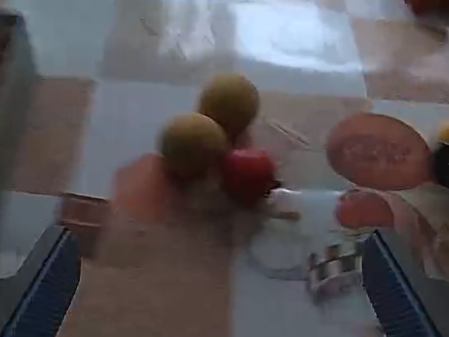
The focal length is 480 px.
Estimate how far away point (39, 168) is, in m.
0.190
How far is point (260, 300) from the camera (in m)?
0.164
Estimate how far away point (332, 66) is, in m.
0.241
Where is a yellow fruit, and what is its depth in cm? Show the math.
Pixel: (229, 96)
Edges: (208, 81), (252, 122)
Span in pixels = sqrt((252 - 208)**2 + (122 - 81)**2) = 60 px
Real span ~ 2.4 cm
Distance from the camera = focal length * real span / span in pixels = 480 * 2.4 / 60 = 19.2 cm
